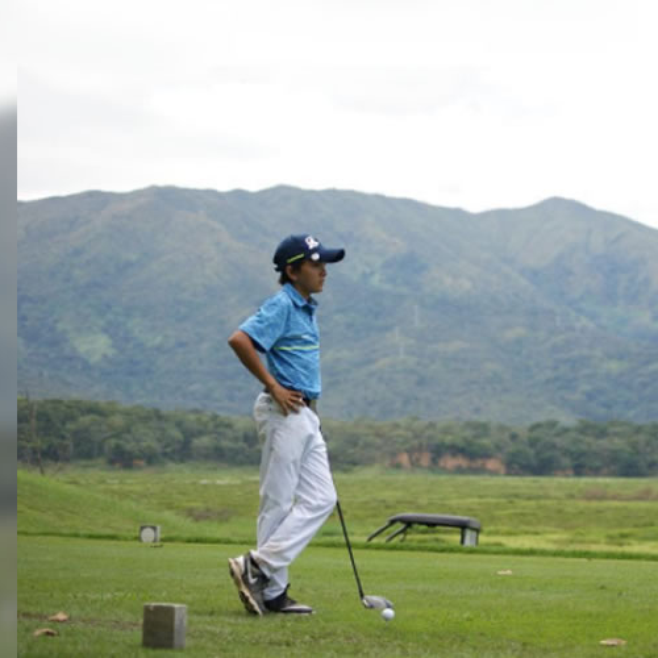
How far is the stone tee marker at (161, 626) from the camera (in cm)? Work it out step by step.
Opposite edges: (164, 602), (164, 649)
Actual size across the view ≈ 21.2 cm
Apparent size = 649 - 602 = 47 px
Focal length ≈ 1320 px
Depth = focal length * actual size / apparent size = 1320 * 21.2 / 47 = 595.4 cm
